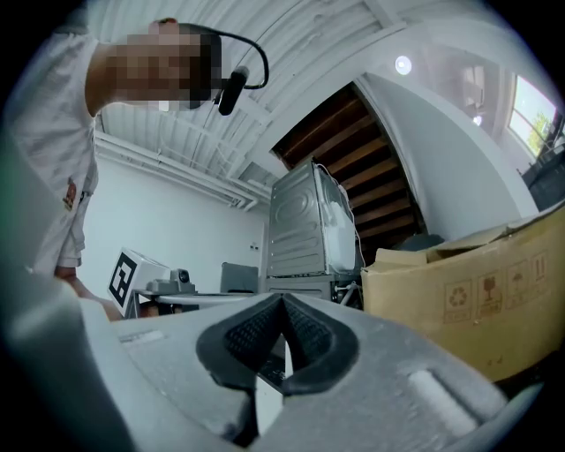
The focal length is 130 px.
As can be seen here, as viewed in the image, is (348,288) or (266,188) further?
(266,188)

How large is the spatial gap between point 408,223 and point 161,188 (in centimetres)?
374.5

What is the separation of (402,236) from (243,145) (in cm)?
272.8

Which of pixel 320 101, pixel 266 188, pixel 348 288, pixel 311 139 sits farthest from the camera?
pixel 266 188

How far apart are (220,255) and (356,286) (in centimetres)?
194.5

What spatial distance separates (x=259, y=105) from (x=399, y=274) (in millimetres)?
1880

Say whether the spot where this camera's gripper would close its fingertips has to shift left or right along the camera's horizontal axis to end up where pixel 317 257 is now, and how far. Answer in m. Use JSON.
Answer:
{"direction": "right", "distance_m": 0.177}

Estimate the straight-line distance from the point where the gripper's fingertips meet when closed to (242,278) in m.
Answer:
2.132

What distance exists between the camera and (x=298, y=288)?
681 mm

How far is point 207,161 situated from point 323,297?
2.438 m

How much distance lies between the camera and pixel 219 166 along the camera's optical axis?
2.036 meters

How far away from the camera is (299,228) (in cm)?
82.4

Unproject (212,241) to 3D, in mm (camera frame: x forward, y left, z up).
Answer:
(1983, 1159, -269)

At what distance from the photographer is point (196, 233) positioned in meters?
1.856

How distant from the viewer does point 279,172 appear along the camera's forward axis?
1.926 m

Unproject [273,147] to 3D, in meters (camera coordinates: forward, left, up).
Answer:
(1.694, 0.157, 1.063)

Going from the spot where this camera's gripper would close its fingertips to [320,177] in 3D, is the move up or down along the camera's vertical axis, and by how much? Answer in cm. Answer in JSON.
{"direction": "up", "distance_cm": 39.1}

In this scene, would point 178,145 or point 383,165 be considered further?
point 178,145

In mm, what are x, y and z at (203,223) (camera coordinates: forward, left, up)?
(1988, 1325, 15)

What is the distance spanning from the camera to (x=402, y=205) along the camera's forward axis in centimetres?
140.7

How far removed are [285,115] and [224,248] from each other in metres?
2.055

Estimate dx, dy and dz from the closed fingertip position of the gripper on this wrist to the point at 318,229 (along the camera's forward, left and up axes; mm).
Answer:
(615, -192, 29)

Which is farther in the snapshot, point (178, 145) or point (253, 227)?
point (253, 227)

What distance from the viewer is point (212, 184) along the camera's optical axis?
204.7cm

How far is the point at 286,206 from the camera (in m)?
0.990

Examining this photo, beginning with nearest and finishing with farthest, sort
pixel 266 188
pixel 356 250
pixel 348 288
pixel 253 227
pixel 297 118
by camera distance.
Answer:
1. pixel 348 288
2. pixel 356 250
3. pixel 297 118
4. pixel 266 188
5. pixel 253 227

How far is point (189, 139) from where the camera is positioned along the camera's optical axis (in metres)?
1.523
